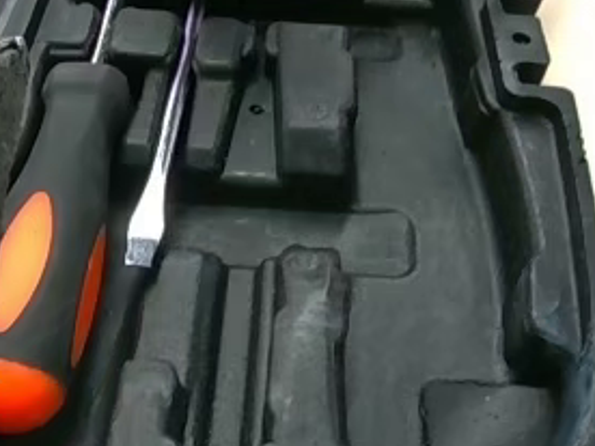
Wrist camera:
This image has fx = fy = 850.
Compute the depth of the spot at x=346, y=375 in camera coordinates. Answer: ~18.4 cm
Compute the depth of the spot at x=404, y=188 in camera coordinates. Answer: ~21.9 cm
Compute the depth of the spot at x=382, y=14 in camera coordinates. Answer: ~25.3 cm
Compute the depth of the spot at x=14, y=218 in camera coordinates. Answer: ~18.3 cm
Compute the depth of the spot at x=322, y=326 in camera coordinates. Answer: ~18.4 cm
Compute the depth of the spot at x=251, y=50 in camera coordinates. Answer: ~22.6 cm
